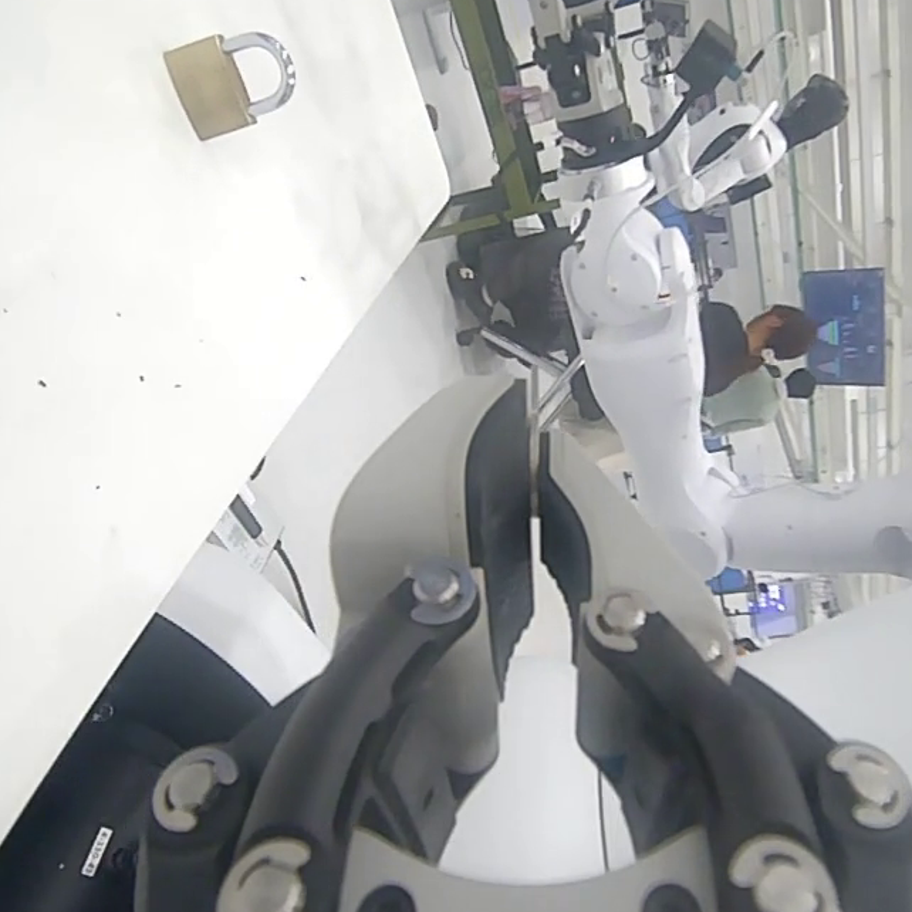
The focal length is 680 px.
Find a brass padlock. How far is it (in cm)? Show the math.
Position in the image: (208, 81)
Edge pixels: (220, 36), (249, 125)
Span in pixels = sqrt((249 - 220)^2 + (125 - 36)^2) = 94 px
True span ≈ 4.5 cm
Depth = focal length * true span / span in pixels = 680 * 4.5 / 94 = 32.6 cm
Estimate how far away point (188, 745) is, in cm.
69.3
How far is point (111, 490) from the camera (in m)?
0.27
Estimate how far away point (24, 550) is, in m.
0.23
